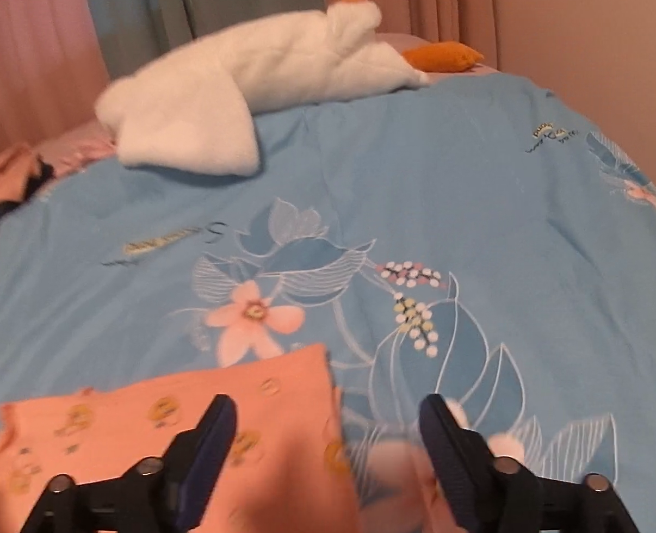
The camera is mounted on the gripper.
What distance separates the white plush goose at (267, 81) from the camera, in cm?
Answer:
About 43.9 centimetres from the camera.
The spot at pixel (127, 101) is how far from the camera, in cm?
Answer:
Depth: 46.3 centimetres.
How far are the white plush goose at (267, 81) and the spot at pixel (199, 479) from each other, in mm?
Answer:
About 498 millimetres, straight-line.
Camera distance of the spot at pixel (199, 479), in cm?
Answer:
It's 6.9 centimetres away.
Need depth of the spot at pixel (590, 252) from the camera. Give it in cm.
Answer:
26.8 centimetres, roughly.
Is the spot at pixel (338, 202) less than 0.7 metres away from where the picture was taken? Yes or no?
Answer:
yes
